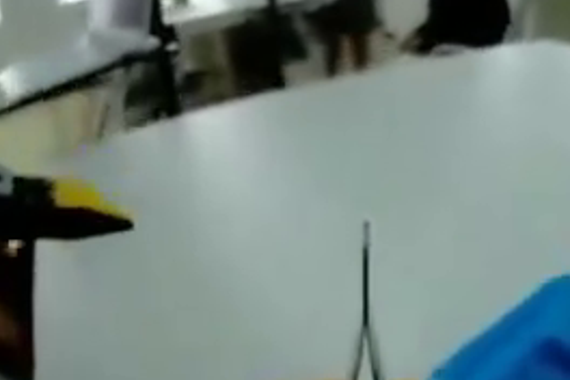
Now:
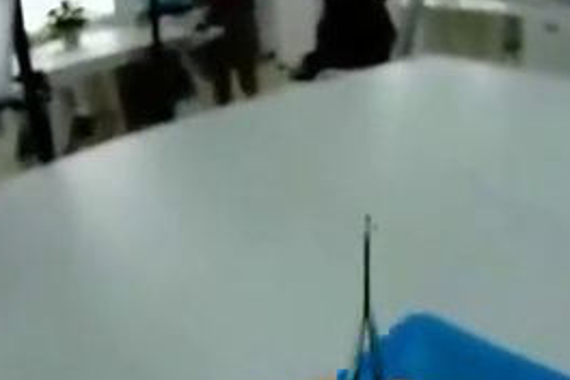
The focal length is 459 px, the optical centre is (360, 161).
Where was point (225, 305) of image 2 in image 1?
[375, 255]
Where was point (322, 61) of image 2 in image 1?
[438, 35]
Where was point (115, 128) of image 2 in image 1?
[223, 88]
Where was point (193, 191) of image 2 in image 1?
[334, 150]
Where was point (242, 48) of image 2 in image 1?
[358, 15]
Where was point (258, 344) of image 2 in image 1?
[407, 291]
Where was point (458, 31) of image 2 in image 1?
[566, 15]
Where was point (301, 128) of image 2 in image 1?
[430, 100]
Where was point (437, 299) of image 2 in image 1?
[560, 266]
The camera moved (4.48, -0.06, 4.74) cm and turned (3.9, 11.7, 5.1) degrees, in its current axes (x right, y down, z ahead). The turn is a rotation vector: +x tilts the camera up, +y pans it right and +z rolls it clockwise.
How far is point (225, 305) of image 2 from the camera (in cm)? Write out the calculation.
Match in image 1: (375, 255)
Lens distortion: too large to triangulate
Estimated depth ≈ 31.6 cm
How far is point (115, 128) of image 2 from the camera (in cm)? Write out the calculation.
Match in image 1: (223, 88)
Lens distortion: too large to triangulate
Estimated depth ≈ 248.3 cm
